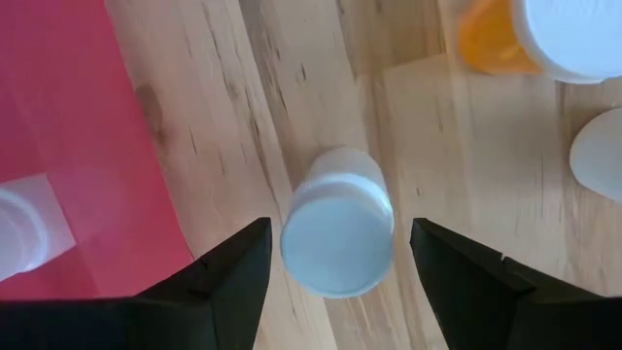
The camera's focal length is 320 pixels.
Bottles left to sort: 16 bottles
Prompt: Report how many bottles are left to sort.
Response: There are 16 bottles left to sort.

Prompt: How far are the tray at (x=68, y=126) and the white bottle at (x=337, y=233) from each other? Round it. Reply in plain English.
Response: 11 centimeters or so.

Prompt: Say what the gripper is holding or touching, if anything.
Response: The gripper doesn't appear to be holding anything; its open fingers are on either side of a white bottle.

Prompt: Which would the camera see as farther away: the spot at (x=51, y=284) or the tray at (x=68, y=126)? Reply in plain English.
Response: The spot at (x=51, y=284) is the more distant one.

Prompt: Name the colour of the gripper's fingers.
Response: The gripper's fingers are black.

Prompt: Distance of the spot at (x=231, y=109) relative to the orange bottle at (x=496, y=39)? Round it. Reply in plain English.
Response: About 12 centimeters apart.

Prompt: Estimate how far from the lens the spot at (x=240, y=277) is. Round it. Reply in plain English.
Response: Somewhere near 7 centimeters.

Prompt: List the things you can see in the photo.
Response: There are white bottles, an orange bottle with a white cap, a flat red surface, a wooden surface and two black gripper fingers.

